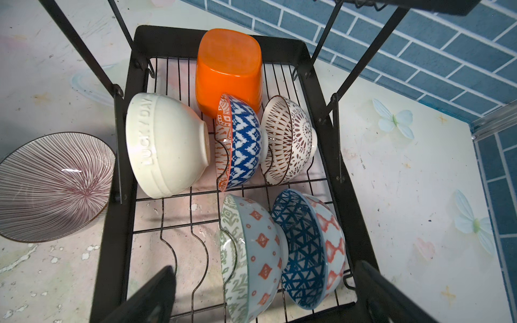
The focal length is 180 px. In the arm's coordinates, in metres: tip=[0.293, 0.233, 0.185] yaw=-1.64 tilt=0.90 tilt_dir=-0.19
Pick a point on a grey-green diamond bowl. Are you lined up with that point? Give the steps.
Grey-green diamond bowl: at (252, 257)
Going straight down, the gripper lands at: (251, 267)
Error right in the picture ≈ 0.001 m
Error up in the picture ≈ 0.007 m
Picture right, in the arm's axes = (cos(yaw), sin(yaw)) = (cos(-1.64), sin(-1.64)) = (-0.069, -0.998)
Picture up, in the arm's axes = (-sin(yaw), cos(yaw)) = (0.998, -0.069)
Move = error right × picture right + error up × picture up = 0.001 × (-0.069, -0.998) + 0.007 × (0.998, -0.069) = (0.007, -0.001) m
Target = tip + move = (0.293, 0.233) + (0.007, -0.001) = (0.300, 0.232) m
Length of the move = √(0.007² + (-0.001)²) = 0.007 m
Lined up (within 0.02 m)? 0.007 < 0.02, so yes
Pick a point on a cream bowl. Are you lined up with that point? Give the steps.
Cream bowl: at (164, 145)
Going straight down, the gripper lands at: (251, 267)
Error right in the picture ≈ -0.083 m
Error up in the picture ≈ 0.097 m
Picture right, in the arm's axes = (cos(yaw), sin(yaw)) = (cos(-1.64), sin(-1.64)) = (-0.069, -0.998)
Picture up, in the arm's axes = (-sin(yaw), cos(yaw)) = (0.998, -0.069)
Move = error right × picture right + error up × picture up = -0.083 × (-0.069, -0.998) + 0.097 × (0.998, -0.069) = (0.103, 0.076) m
Target = tip + move = (0.293, 0.233) + (0.103, 0.076) = (0.396, 0.309) m
Length of the move = √(0.103² + 0.076²) = 0.128 m
Lined up (within 0.02 m)? 0.128 ≥ 0.02, so no
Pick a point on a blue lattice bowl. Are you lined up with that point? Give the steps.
Blue lattice bowl: at (307, 248)
Going straight down, the gripper lands at: (251, 267)
Error right in the picture ≈ 0.086 m
Error up in the picture ≈ 0.016 m
Picture right, in the arm's axes = (cos(yaw), sin(yaw)) = (cos(-1.64), sin(-1.64)) = (-0.069, -0.998)
Picture up, in the arm's axes = (-sin(yaw), cos(yaw)) = (0.998, -0.069)
Move = error right × picture right + error up × picture up = 0.086 × (-0.069, -0.998) + 0.016 × (0.998, -0.069) = (0.010, -0.087) m
Target = tip + move = (0.293, 0.233) + (0.010, -0.087) = (0.303, 0.146) m
Length of the move = √(0.010² + (-0.087)²) = 0.088 m
Lined up (within 0.02 m)? 0.088 ≥ 0.02, so no
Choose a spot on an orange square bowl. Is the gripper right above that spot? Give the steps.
Orange square bowl: at (229, 67)
Going straight down, the gripper lands at: (251, 267)
Error right in the picture ≈ -0.030 m
Error up in the picture ≈ 0.215 m
Picture right, in the arm's axes = (cos(yaw), sin(yaw)) = (cos(-1.64), sin(-1.64)) = (-0.069, -0.998)
Picture up, in the arm's axes = (-sin(yaw), cos(yaw)) = (0.998, -0.069)
Move = error right × picture right + error up × picture up = -0.030 × (-0.069, -0.998) + 0.215 × (0.998, -0.069) = (0.217, 0.015) m
Target = tip + move = (0.293, 0.233) + (0.217, 0.015) = (0.510, 0.248) m
Length of the move = √(0.217² + 0.015²) = 0.218 m
Lined up (within 0.02 m)? 0.218 ≥ 0.02, so no
